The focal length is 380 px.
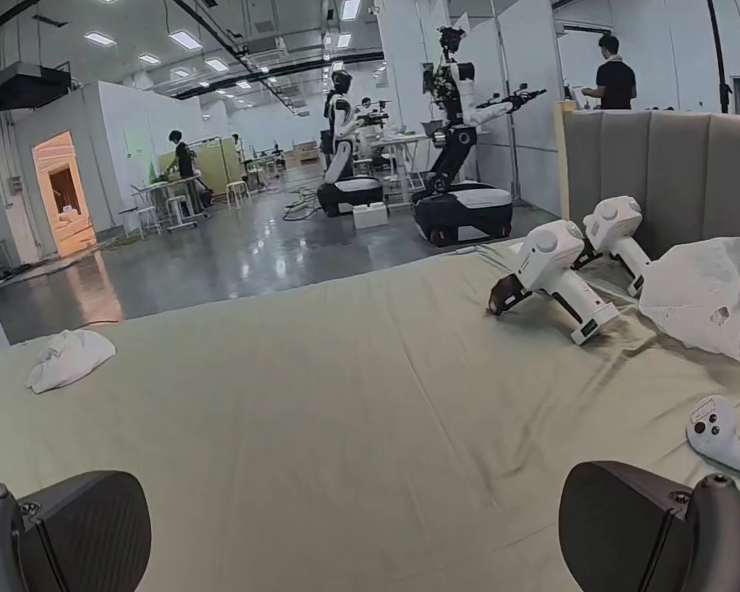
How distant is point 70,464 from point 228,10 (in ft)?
27.214

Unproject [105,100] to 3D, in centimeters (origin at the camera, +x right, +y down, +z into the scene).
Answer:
(-465.0, -341.7, 510.9)

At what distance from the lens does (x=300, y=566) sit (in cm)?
30.9

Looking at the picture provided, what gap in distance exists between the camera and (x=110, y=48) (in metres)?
5.179

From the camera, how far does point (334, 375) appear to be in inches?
23.94

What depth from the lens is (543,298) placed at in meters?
0.726

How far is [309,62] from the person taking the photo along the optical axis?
20.688 ft

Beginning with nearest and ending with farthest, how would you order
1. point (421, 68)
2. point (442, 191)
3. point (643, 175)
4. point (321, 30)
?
point (643, 175) < point (442, 191) < point (421, 68) < point (321, 30)

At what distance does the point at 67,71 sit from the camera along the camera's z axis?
15.396ft

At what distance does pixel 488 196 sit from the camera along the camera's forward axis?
8.258ft

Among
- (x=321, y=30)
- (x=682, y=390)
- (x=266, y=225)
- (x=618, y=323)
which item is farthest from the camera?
(x=321, y=30)

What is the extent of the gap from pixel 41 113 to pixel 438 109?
23.942 ft

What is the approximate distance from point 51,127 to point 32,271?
2732mm

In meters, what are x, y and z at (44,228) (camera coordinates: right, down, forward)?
(-6.065, -1.209, 5.387)

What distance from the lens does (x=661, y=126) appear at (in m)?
0.589

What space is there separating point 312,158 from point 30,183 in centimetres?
552.1

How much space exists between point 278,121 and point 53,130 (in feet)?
14.479

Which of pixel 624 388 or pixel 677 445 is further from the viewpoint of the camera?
pixel 624 388

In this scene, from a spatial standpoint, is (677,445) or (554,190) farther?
(554,190)

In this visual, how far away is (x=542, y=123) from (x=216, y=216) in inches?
189.45

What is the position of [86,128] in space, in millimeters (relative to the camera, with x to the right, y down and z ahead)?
(-5016, -2944, 5137)

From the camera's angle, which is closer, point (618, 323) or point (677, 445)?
point (677, 445)

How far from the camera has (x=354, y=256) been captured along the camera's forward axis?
9.065ft
